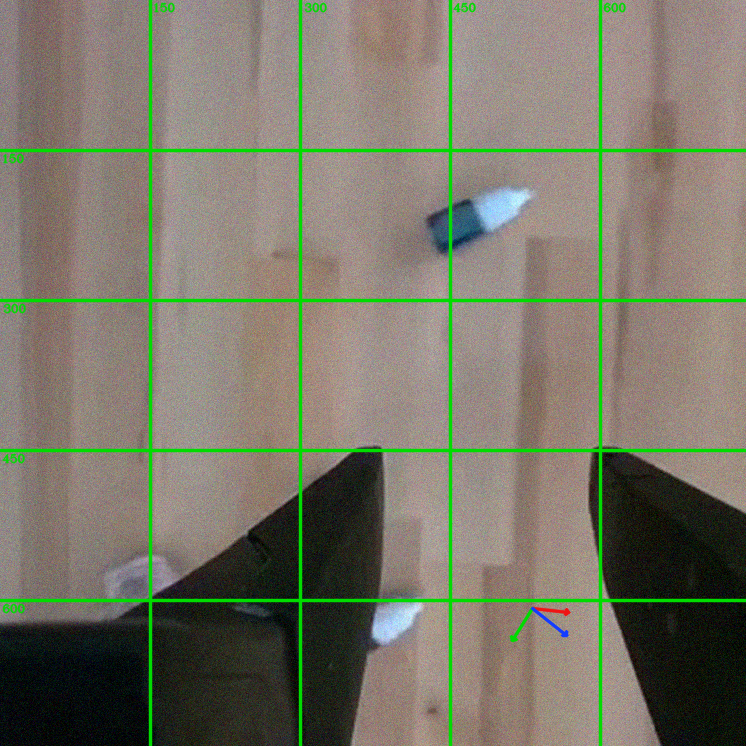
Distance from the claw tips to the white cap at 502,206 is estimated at twenty-two centimetres.
